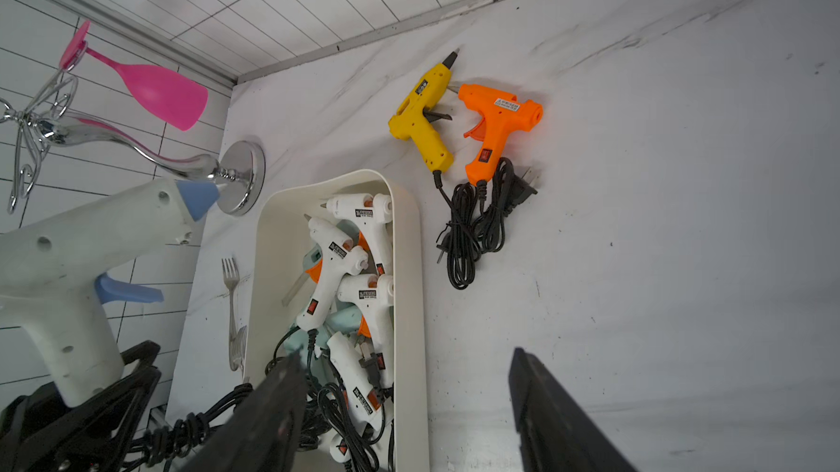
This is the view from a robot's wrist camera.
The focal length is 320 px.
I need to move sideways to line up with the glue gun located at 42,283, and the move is 269 mm to the left.
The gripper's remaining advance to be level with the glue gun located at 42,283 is 113 mm.
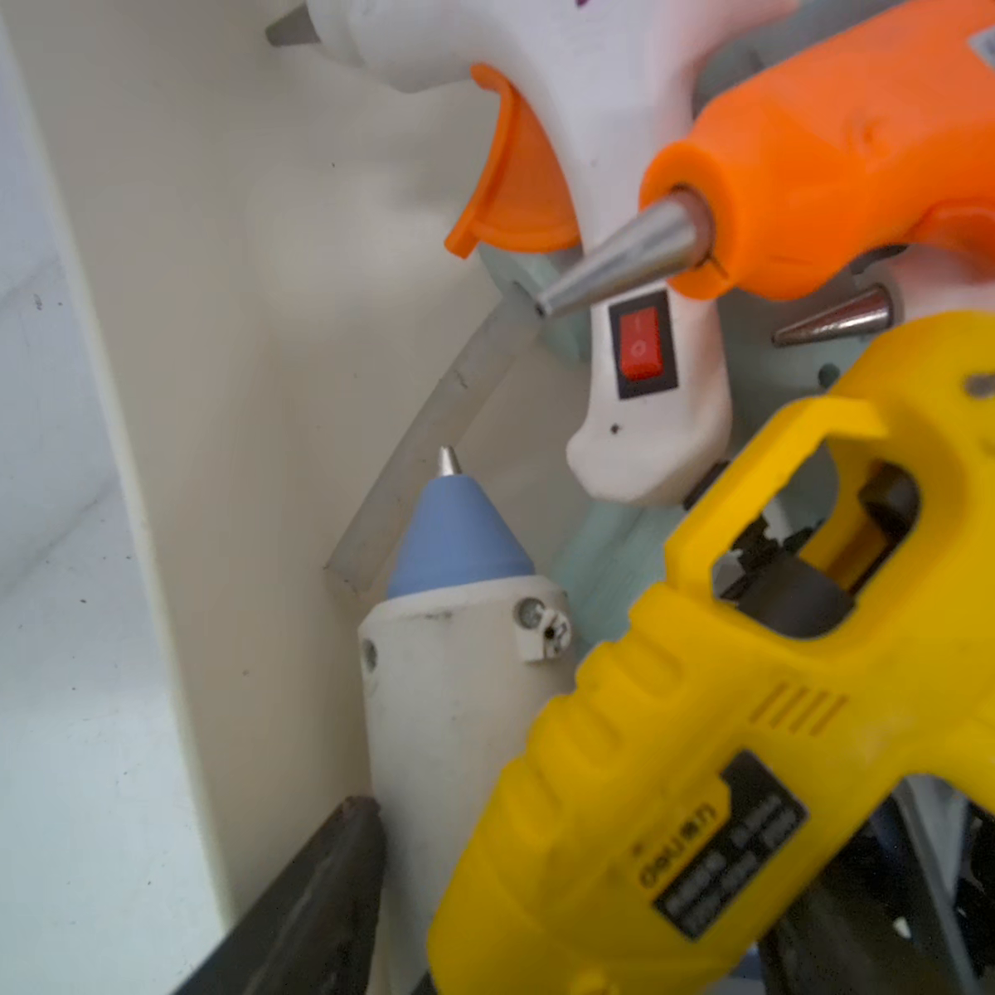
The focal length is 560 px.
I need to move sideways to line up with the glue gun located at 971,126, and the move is 54 mm to the right.
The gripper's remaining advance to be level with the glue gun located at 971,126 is 21 mm.
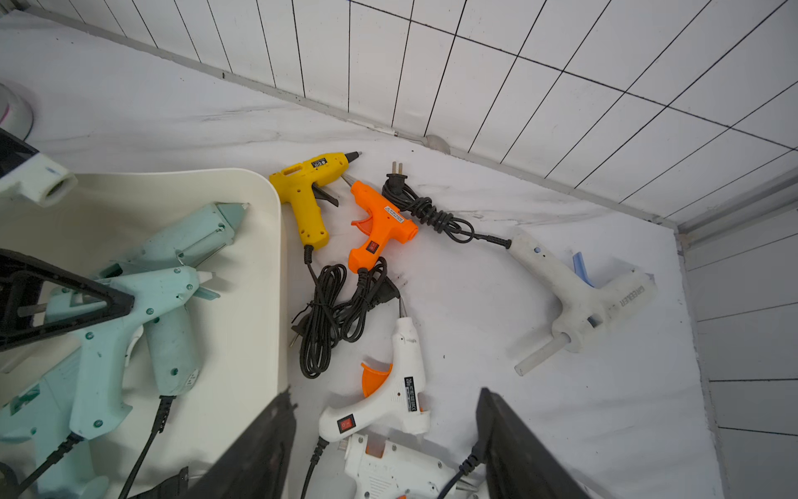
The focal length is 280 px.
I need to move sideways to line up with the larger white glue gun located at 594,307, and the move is 236 mm to the right.
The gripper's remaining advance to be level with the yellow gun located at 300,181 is 295 mm.
